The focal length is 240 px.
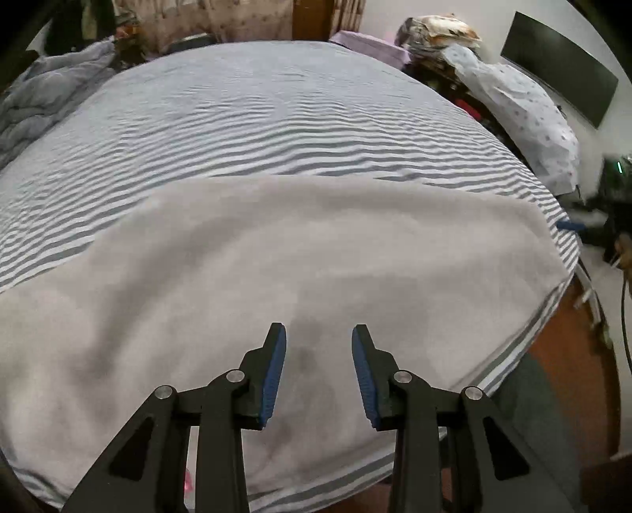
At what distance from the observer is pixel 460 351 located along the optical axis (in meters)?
0.176

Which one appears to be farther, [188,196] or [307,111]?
[307,111]

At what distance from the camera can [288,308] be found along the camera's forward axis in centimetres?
17.3

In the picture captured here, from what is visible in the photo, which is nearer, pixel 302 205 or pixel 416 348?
pixel 416 348

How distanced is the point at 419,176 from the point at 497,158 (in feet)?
1.147

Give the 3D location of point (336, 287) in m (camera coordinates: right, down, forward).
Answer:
(0.017, 0.016, 0.188)

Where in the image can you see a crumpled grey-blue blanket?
[44, 91]

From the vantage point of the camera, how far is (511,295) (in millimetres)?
215

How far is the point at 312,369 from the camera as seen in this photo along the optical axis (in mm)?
156

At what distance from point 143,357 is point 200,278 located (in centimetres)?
7.7

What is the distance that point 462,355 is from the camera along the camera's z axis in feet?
0.571

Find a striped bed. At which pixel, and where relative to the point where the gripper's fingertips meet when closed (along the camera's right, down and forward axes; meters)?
[256, 115], offset (-0.088, -0.266, 0.181)

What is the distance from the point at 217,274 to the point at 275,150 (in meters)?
0.172

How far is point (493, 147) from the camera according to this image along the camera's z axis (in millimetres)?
451

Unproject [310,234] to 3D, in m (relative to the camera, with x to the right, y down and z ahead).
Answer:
(-0.003, -0.028, 0.208)

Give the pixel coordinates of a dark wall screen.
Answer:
[561, 66]

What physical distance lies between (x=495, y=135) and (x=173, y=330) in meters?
1.879

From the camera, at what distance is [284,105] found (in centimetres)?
34.0

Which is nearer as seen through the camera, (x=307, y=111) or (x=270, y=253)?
(x=270, y=253)

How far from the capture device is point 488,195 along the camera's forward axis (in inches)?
11.77
